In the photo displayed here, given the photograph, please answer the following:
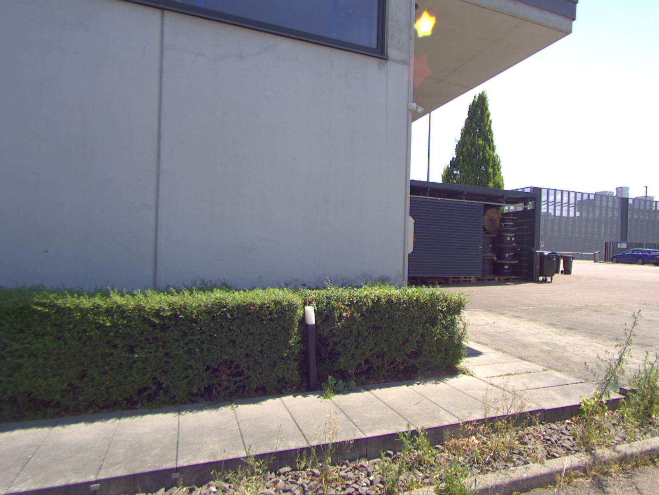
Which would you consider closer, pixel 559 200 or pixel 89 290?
pixel 89 290

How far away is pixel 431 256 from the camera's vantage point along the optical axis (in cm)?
1491

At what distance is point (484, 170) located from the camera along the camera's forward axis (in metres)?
21.0

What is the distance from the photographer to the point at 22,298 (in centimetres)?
311

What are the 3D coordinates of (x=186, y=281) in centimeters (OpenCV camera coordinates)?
(-154, 35, 445)

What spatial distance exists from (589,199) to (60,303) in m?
65.6

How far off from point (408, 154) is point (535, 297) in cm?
732

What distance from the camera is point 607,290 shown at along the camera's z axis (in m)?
13.0

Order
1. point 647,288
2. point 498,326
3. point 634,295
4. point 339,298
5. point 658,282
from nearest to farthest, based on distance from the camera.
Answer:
point 339,298 < point 498,326 < point 634,295 < point 647,288 < point 658,282

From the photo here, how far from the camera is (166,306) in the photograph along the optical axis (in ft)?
10.8

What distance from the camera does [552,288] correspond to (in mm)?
13151

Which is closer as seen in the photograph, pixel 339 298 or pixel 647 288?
pixel 339 298

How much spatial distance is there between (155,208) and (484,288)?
11.4m

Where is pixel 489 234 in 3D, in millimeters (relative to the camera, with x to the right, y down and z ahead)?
(6957, -523, 17375)

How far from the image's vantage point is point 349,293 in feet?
13.3

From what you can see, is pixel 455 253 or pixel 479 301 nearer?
pixel 479 301

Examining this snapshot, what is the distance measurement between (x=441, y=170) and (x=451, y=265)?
29.4 ft

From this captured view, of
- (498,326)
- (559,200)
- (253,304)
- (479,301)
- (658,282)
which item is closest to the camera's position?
(253,304)

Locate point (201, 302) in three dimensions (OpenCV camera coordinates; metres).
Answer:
(-1.07, 0.45, 3.44)

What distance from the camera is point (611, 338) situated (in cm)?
601

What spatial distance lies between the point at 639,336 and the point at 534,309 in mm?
2739

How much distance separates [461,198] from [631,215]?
58.8 m

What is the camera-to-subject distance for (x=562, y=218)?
54.1m
